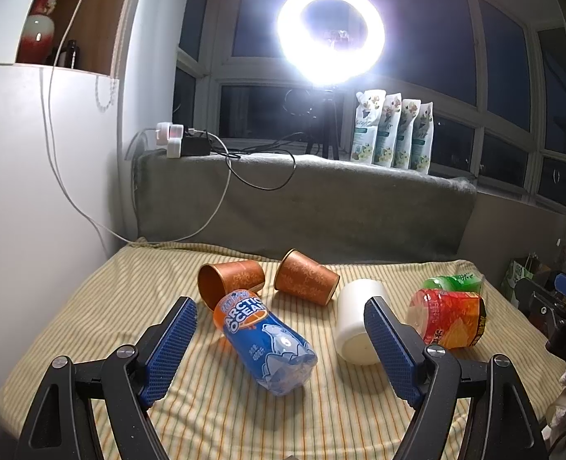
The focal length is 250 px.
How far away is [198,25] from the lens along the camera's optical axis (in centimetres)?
90.0

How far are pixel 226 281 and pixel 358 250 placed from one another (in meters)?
0.351

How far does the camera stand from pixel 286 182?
51.1 centimetres

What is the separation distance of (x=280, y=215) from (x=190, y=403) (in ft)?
1.327

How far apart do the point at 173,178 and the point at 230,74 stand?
0.878 metres

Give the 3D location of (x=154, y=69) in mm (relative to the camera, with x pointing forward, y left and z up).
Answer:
(554, 366, 462)

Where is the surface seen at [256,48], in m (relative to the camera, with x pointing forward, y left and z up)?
(1.042, 0.130, 0.918)

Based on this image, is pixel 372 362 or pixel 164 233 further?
pixel 164 233

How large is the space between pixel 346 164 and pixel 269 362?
0.430m

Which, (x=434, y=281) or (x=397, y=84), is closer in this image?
(x=434, y=281)

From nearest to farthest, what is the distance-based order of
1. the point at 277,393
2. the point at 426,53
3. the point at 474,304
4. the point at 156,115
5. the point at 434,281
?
the point at 277,393, the point at 474,304, the point at 434,281, the point at 156,115, the point at 426,53

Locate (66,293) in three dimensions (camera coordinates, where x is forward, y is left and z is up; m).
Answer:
(0.332, 0.402, -0.116)

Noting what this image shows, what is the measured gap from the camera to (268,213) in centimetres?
53.5

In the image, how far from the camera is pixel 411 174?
1.707ft

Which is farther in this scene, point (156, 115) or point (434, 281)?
point (156, 115)

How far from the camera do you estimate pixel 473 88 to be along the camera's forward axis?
1071mm

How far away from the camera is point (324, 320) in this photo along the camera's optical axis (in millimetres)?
347

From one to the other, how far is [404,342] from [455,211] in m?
0.612

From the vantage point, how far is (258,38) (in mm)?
1021

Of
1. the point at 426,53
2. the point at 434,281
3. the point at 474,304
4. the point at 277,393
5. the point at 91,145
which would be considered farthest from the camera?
the point at 426,53

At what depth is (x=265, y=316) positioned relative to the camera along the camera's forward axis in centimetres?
26.2

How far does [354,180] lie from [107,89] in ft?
1.924

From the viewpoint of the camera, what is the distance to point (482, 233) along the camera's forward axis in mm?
561
